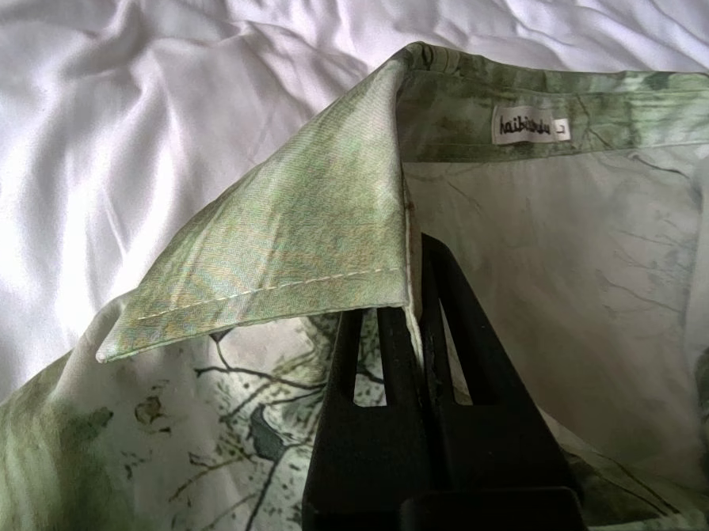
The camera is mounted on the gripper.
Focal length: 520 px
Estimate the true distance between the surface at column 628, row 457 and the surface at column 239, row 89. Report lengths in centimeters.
I'd say 23cm.

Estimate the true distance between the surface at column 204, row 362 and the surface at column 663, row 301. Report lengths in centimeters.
I'd say 21cm.

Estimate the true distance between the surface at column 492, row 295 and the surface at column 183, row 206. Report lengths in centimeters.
I'd say 13cm.

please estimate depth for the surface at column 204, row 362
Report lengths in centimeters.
Around 16cm.

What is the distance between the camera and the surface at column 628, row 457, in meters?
0.20m from the camera.

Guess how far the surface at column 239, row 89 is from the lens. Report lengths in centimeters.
Roughly 24cm.

